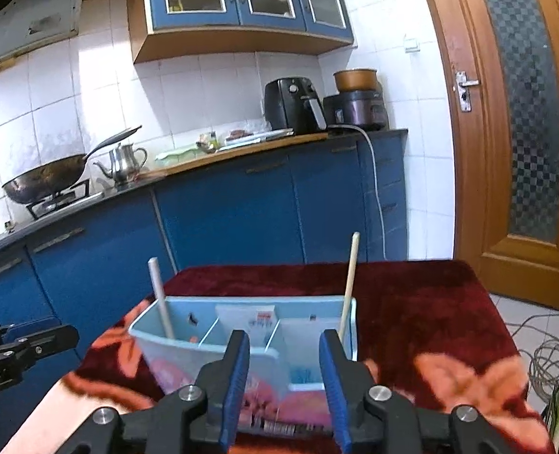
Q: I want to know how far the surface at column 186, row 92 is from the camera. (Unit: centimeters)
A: 122.1
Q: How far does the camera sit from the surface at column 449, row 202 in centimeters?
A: 132.4
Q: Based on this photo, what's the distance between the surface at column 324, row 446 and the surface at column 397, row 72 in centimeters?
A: 159.3
